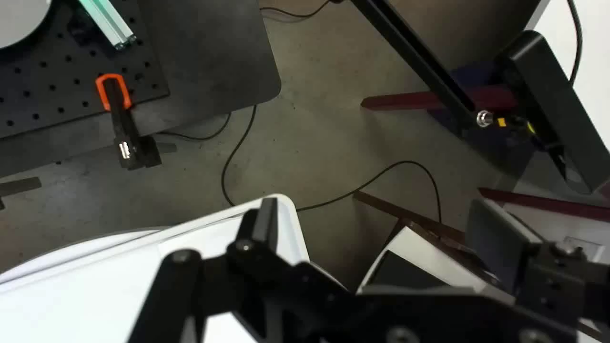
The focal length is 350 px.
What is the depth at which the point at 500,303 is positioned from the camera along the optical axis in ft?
0.309

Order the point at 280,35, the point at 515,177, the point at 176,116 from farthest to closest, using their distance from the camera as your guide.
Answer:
the point at 515,177 → the point at 280,35 → the point at 176,116

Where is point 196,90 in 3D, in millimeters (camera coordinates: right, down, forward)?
(-133, -100, 430)

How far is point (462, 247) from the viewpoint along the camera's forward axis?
989mm

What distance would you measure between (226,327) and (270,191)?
0.853 metres

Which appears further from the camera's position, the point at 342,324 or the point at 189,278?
the point at 189,278

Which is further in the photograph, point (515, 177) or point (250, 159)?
point (515, 177)

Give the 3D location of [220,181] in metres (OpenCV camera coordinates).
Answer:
(-0.323, 0.037, 1.338)

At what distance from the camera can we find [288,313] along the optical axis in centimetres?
9.4

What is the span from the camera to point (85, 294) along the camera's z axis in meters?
0.517

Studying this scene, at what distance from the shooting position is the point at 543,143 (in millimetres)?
351

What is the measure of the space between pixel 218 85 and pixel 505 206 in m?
1.482

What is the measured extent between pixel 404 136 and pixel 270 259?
149.3 centimetres

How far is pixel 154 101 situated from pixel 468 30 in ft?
5.145

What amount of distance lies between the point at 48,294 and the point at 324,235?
1072mm

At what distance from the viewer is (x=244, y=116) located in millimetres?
1333

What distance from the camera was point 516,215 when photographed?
4.861ft

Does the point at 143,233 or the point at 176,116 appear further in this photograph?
the point at 143,233

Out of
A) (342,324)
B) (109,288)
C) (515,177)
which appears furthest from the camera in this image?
(515,177)

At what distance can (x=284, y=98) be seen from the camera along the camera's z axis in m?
1.363

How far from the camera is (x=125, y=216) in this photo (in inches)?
49.65

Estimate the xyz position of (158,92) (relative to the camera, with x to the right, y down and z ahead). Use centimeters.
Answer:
(-17.4, -9.5, 41.7)

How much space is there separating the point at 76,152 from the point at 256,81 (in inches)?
8.90
